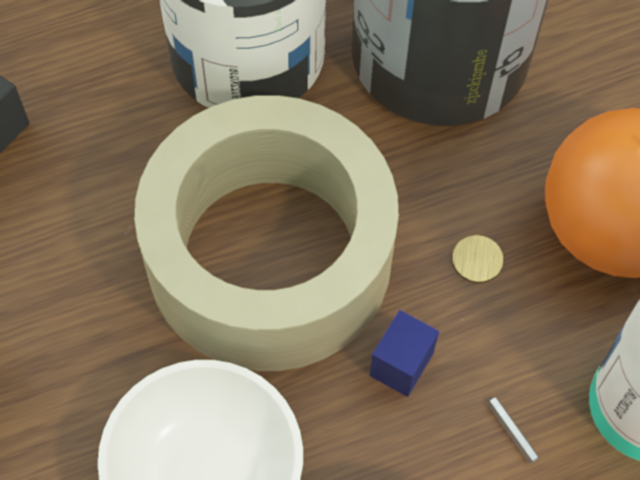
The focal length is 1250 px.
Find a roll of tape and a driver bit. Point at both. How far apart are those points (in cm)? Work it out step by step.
Roll of tape: at (252, 157), depth ≈ 55.7 cm
Driver bit: at (513, 430), depth ≈ 52.3 cm
Difference across the image ≈ 16.1 cm
Depth difference = 55.7 - 52.3 = 3.4 cm
Distance = √(difference across the image² + depth difference²) = √(16.1² + 3.4²) = 16.5 cm
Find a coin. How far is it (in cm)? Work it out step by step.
Position in the image: (477, 259)
Edge pixels: (452, 259), (502, 259)
Span in the image = 502 - 452 = 50 px
Physical span ≈ 2.2 cm
Distance from the camera = focal length × physical span / span in the image = 1250 × 2.2 / 50 = 55.0 cm
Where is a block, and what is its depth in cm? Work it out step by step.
Position in the image: (403, 353)
Edge pixels: (385, 384), (421, 321)
Span in the image = √((421 - 385)² + (384 - 321)²) = 73 px
Physical span ≈ 3.2 cm
Distance from the camera = focal length × physical span / span in the image = 1250 × 3.2 / 73 = 54.8 cm
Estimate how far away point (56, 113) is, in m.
0.595
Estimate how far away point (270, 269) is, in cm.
56.0
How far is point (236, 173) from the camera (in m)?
0.565
